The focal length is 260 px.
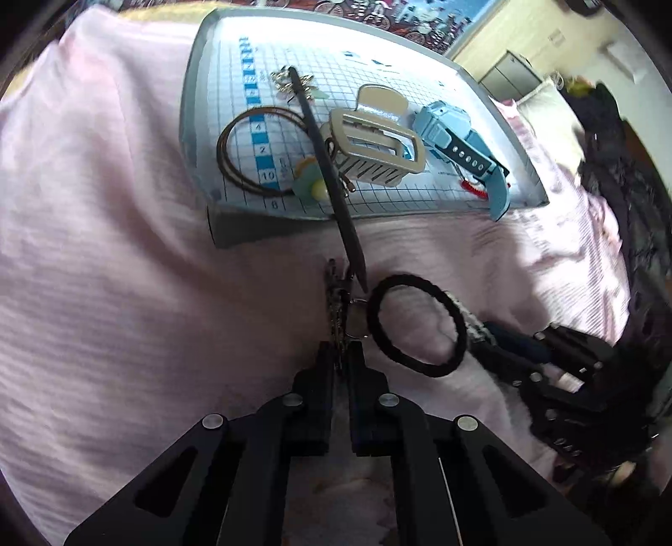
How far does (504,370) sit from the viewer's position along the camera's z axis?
12.7 centimetres

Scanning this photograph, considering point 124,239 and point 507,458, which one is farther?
point 124,239

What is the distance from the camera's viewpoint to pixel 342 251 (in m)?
0.129

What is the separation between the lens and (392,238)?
0.141 metres

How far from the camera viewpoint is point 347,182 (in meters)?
0.129

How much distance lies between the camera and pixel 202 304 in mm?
90

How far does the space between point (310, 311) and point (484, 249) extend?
0.139 m

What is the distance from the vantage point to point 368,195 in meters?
0.146

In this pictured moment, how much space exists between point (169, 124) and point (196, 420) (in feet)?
0.465

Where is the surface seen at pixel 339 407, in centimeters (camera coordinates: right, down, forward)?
(0.1, 4.9, 9.3)

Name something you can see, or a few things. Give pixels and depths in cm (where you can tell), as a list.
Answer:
- black hair tie (416, 324)
- dark beaded bracelet (336, 303)
- black stick (332, 181): 9.8 cm

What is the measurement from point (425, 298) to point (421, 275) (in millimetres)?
15

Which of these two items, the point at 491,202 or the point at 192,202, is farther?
the point at 491,202

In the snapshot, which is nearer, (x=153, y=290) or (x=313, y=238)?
(x=153, y=290)

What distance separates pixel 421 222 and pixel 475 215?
6.3 cm

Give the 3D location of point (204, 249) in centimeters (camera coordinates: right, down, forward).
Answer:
(-5.7, -1.4, 9.9)

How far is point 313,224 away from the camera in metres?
0.124

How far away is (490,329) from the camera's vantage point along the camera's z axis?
14.5 centimetres
